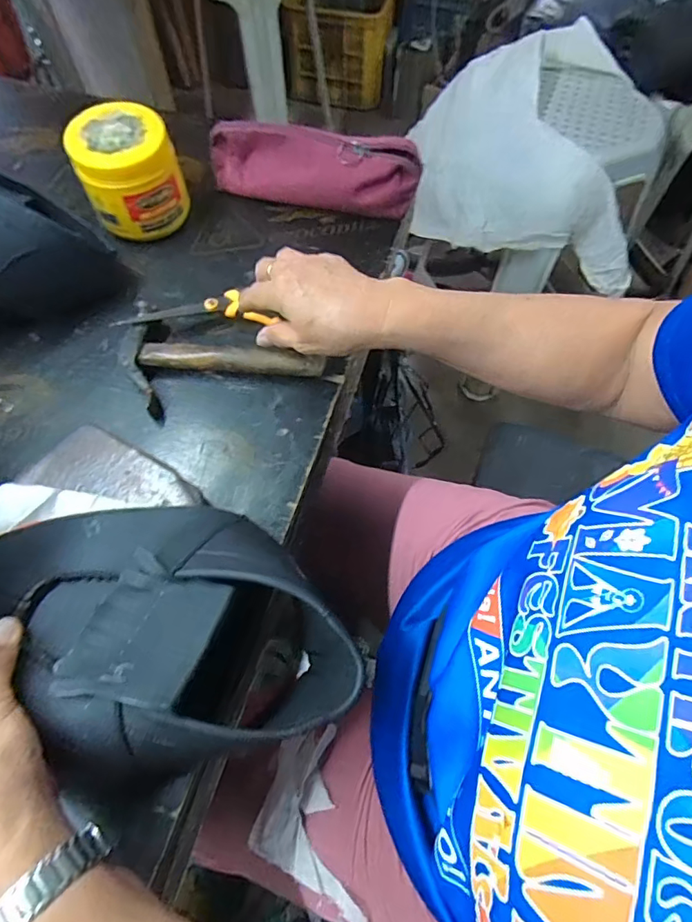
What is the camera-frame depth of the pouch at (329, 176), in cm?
53.7
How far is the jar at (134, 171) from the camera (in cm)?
51.4
